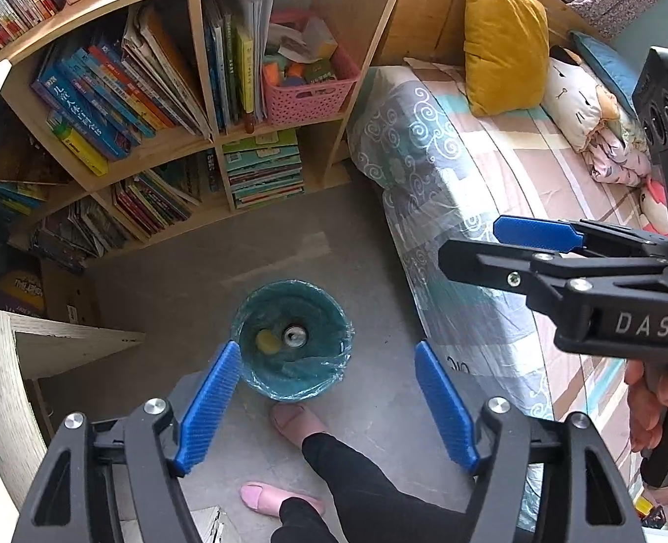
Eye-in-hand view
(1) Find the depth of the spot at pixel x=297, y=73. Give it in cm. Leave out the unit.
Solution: 53
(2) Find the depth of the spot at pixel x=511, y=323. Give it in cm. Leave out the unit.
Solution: 52
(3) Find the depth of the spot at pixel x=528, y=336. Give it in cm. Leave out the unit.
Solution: 51
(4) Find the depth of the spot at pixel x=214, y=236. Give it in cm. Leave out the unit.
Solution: 88
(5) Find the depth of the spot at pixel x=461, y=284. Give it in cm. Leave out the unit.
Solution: 61
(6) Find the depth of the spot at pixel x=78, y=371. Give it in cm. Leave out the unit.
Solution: 66
